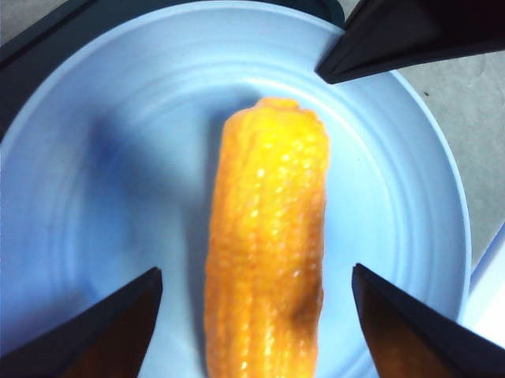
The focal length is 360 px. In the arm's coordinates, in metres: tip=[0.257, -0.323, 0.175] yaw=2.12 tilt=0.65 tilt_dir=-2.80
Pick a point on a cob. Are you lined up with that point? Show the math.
Cob: pixel (264, 253)
Where the gripper would land if lowered vertically: (250, 277)
Offset right in the image ≈ 0.006 m
Offset up in the image ≈ 0.009 m
Image right, in the arm's axes = (cos(yaw), sin(yaw)) = (cos(2.12), sin(2.12)) = (-0.522, 0.853)
Image up, in the arm's axes = (-sin(yaw), cos(yaw)) = (-0.853, -0.522)
Move = offset right * image right + offset up * image up = 0.006 * (-0.522, 0.853) + 0.009 * (-0.853, -0.522) = (-0.011, 0.000) m
Target = tip + move = (0.257, -0.323) + (-0.011, 0.000) = (0.246, -0.323) m
Distance to move = sqrt((-0.011)^2 + 0.000^2) = 0.011 m
Lined up (within 0.02 m)? 0.011 < 0.02, so yes
